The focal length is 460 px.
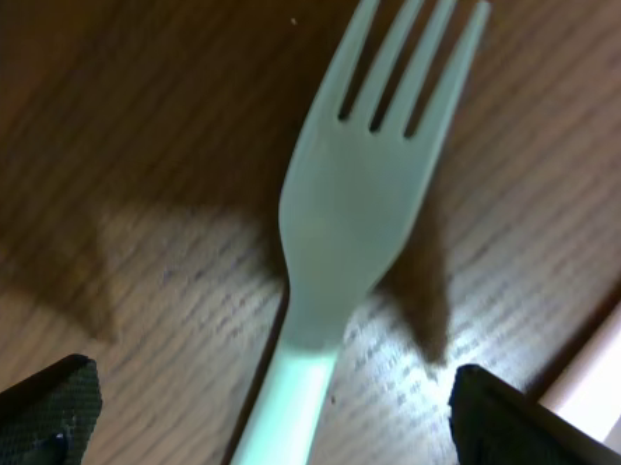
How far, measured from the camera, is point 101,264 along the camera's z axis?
9.6 centimetres

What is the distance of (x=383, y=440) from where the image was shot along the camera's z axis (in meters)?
0.115

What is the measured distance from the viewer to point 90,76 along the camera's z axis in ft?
0.269

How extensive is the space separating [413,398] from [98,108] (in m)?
0.095

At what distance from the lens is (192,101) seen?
8.5 cm

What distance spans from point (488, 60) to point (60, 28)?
7.8cm

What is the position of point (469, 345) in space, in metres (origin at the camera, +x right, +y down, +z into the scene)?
(0.035, 0.025, 0.105)

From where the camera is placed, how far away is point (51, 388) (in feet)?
0.248

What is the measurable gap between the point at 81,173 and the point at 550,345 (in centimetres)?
10.8

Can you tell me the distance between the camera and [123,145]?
0.087m

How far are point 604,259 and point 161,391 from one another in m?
0.104

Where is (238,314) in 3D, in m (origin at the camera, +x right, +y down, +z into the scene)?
(-0.016, 0.019, 0.102)

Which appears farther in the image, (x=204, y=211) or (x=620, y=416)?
(x=620, y=416)

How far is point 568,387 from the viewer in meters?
0.109

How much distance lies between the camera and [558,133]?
0.292ft

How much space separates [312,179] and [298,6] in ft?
0.103

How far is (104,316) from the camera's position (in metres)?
0.101

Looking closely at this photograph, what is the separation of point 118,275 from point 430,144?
71 millimetres

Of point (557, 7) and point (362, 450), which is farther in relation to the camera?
point (362, 450)

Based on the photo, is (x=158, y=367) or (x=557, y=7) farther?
(x=158, y=367)

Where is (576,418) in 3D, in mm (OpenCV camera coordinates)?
(62, 44, 112)
